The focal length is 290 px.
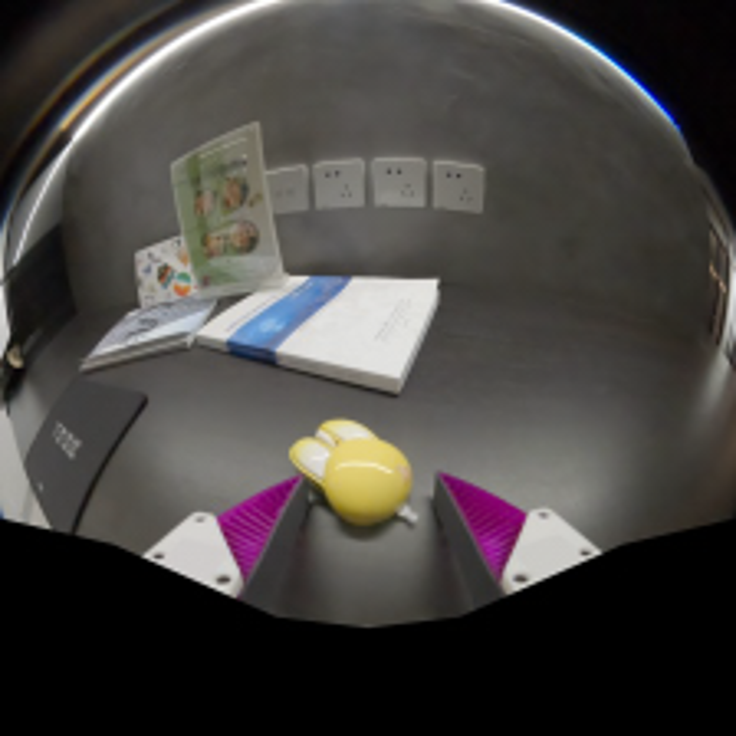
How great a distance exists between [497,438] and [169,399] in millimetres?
351

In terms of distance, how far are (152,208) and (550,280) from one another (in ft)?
2.97

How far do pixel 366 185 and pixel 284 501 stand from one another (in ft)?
1.56

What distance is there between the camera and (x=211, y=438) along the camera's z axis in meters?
0.23

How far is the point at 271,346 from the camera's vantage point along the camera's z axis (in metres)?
0.32

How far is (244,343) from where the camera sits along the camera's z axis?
0.32m

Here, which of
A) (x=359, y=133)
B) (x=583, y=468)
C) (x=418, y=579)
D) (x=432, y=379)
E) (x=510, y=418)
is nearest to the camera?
(x=418, y=579)

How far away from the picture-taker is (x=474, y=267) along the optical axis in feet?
1.57

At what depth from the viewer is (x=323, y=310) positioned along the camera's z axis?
0.38 metres

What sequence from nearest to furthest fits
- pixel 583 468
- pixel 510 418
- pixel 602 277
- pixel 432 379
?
pixel 583 468, pixel 510 418, pixel 432 379, pixel 602 277

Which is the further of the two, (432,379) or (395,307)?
(395,307)

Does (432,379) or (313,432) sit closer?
(313,432)

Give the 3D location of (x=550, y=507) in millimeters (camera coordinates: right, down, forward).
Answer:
(139, 107, 166)

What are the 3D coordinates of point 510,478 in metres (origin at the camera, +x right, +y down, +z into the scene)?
(0.112, 0.087, 0.194)

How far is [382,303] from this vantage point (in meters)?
0.38

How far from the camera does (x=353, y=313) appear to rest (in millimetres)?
368

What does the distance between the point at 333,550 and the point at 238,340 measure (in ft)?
0.88

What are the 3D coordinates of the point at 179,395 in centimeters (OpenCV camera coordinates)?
(-22.2, 3.4, 28.2)

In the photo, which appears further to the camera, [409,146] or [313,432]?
[409,146]

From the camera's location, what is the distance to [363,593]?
133 mm

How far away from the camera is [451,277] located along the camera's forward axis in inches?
19.65

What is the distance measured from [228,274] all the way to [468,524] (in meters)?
0.53

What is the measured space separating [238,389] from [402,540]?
227 millimetres
